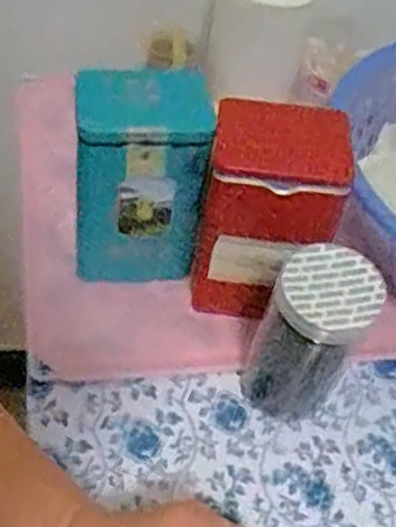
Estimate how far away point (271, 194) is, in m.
0.463
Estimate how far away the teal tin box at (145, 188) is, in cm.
51.3
